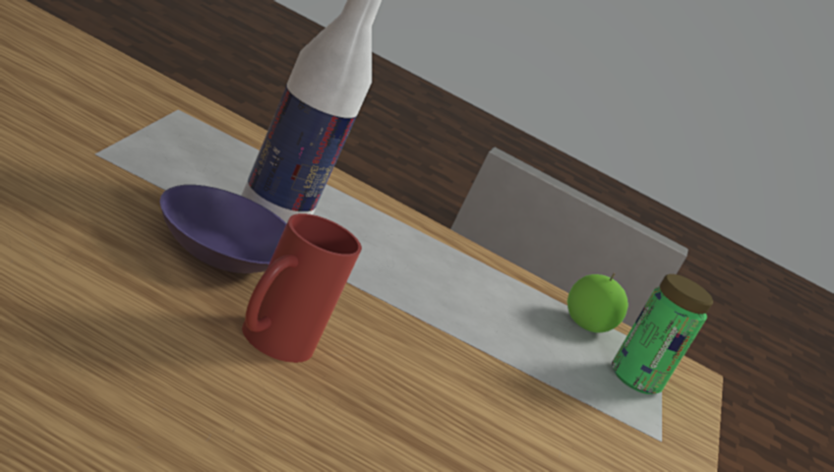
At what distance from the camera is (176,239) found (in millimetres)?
1072

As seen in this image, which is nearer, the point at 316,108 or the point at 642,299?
the point at 316,108

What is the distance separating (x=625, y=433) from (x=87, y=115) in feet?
2.18

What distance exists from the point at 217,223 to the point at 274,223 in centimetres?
5.6

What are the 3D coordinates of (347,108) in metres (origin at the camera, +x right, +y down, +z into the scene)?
(-0.068, -0.125, 1.139)

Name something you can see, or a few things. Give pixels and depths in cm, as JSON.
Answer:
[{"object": "mug", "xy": [300, 287], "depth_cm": 96.5}]

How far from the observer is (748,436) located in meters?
3.69

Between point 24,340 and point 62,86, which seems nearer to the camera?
point 24,340

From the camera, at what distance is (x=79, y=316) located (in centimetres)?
92.2

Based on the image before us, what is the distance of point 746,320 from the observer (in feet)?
15.38

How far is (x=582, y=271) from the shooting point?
391.9 centimetres

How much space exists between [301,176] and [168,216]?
0.502 ft

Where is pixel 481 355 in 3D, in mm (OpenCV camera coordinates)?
(64, 120, 1165)

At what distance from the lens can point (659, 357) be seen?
4.015 feet

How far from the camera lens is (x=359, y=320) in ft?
3.67

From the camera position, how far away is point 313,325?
98.7 cm

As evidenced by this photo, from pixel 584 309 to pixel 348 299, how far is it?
30.0cm

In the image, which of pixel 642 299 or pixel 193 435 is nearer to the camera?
pixel 193 435
